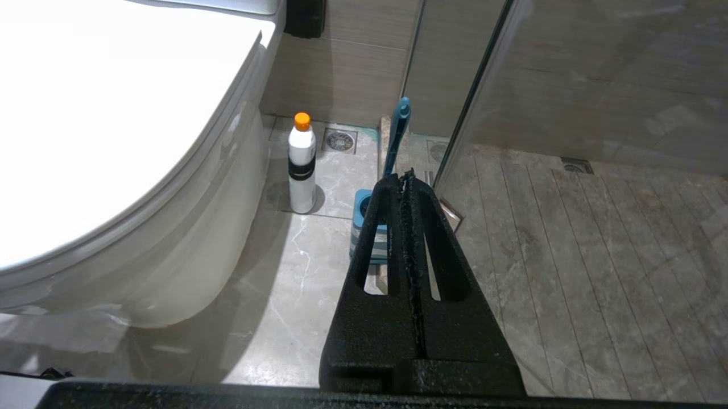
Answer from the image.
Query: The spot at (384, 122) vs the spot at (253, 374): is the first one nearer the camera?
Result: no
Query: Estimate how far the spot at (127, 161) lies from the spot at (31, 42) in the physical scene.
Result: They're about 361 millimetres apart.
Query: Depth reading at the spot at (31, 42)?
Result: 563 millimetres.
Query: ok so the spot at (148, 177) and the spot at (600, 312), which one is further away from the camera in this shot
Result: The spot at (600, 312) is deeper.
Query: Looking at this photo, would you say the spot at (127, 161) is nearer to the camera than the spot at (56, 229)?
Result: no
